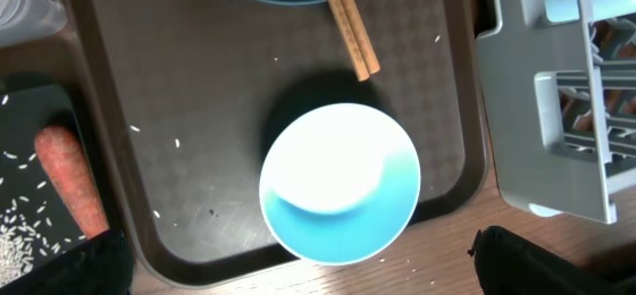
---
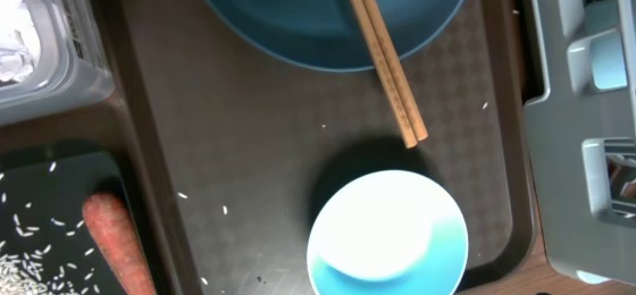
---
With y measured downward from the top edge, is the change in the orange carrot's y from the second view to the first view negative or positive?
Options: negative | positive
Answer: negative
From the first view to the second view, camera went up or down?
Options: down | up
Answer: up
